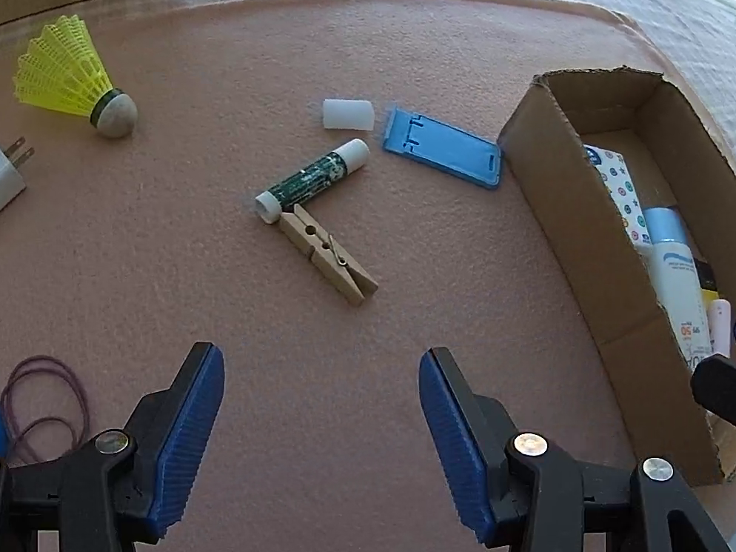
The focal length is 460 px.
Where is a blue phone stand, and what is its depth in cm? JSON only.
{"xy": [443, 147], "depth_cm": 27.5}
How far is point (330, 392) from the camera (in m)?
0.201
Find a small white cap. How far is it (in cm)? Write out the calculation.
Pixel: (347, 114)
Endpoints: (322, 114), (374, 116)
Size in the image = √((374 - 322)² + (116 - 114)²) = 52 px
Physical size ≈ 3.2 cm
Distance = focal length · physical size / size in the image = 460 · 3.2 / 52 = 28.3 cm
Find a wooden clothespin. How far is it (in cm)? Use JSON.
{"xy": [329, 255], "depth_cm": 22.1}
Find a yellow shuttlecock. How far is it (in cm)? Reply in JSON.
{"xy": [72, 77], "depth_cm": 22.3}
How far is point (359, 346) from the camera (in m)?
0.213
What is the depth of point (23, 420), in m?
0.169
